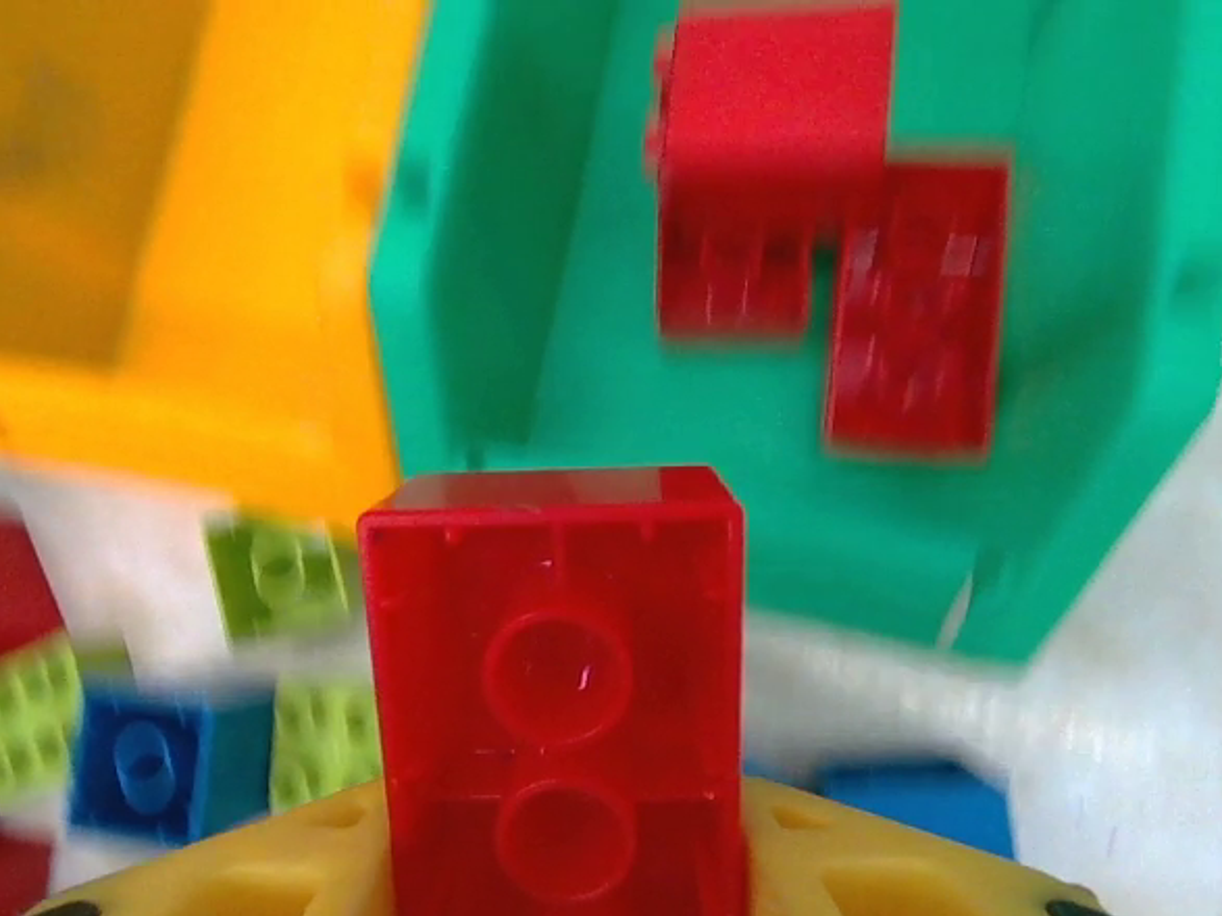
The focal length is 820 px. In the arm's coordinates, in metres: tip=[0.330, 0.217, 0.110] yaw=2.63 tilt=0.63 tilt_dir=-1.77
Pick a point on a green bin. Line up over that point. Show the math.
Green bin: pixel (506, 313)
Where the gripper would land: (572, 817)
Gap right in the picture ≈ -0.025 m
Gap up in the picture ≈ 0.085 m
Picture right, in the arm's axes = (cos(yaw), sin(yaw)) = (cos(2.63), sin(2.63)) = (-0.872, 0.490)
Picture up, in the arm's axes = (-sin(yaw), cos(yaw)) = (-0.490, -0.872)
Move = gap right × picture right + gap up × picture up = -0.025 × (-0.872, 0.490) + 0.085 × (-0.490, -0.872) = (-0.020, -0.086) m
New position = tip + move = (0.330, 0.217) + (-0.020, -0.086) = (0.310, 0.131) m
Length of the move = √((-0.020)² + (-0.086)²) = 0.088 m
Already lined up (within 0.02 m)? 0.088 ≥ 0.02, so no
